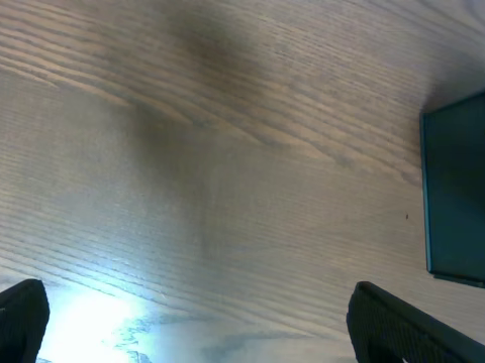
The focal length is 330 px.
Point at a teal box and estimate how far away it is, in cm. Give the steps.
Pixel: (468, 130)
Edges: (468, 98), (468, 283)
Span in pixels = 283 − 98 = 185 px
Real span ≈ 17.9 cm
Distance = focal length × real span ÷ span in pixels = 330 × 17.9 ÷ 185 = 31.9 cm
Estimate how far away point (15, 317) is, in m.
0.080
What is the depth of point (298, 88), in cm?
35.9
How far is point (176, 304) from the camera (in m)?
0.317
